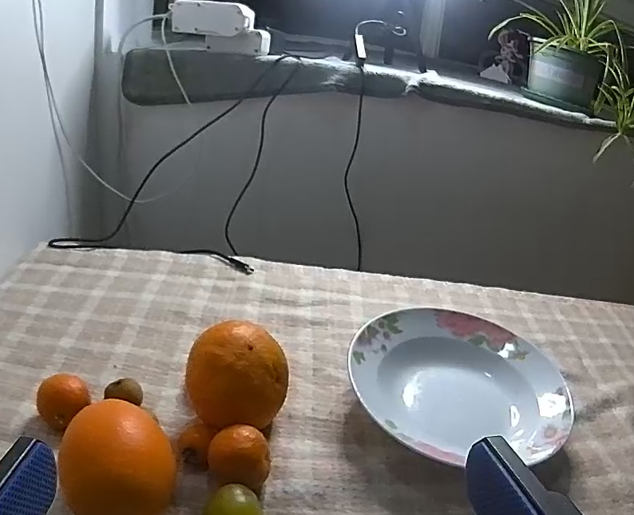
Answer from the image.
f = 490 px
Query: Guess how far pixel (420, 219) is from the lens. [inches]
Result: ~30.9 in
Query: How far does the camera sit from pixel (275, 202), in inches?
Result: ~29.7 in
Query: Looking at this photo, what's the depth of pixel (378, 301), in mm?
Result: ~483 mm
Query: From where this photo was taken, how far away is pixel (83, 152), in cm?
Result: ~64.9 cm
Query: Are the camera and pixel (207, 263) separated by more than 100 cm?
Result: No
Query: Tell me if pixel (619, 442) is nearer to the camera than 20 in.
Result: Yes
